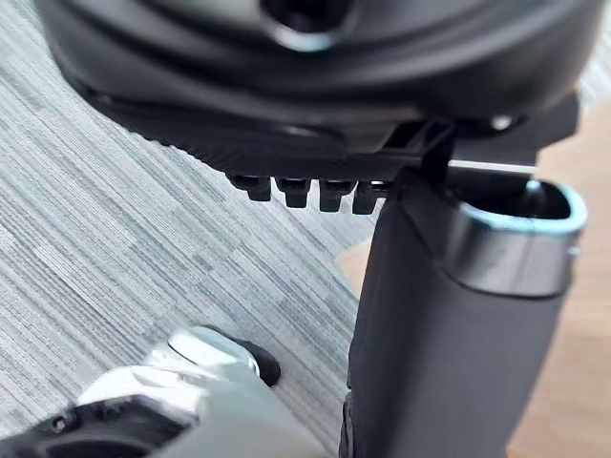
Input: Find the distance between the point at [583, 282] and the camera. A rough figure will do.
Output: 24 cm
Input: Which of these is closer to the viewer: the point at [572, 430] or the point at [117, 343]?
Output: the point at [572, 430]
Input: Which of the point at [578, 387] and the point at [324, 327] is the camera farther from?
Output: the point at [324, 327]
Input: What distance is the point at [315, 353] from the camera at? A rough figure will do.
Output: 65 cm
Input: Give me the range from the camera to the point at [587, 267]. A rough figure will do.
Output: 23 cm
Input: What's the as-the-crow-flies distance from the point at [572, 430] to the point at [578, 387]? A rough figure will do.
Output: 9 cm
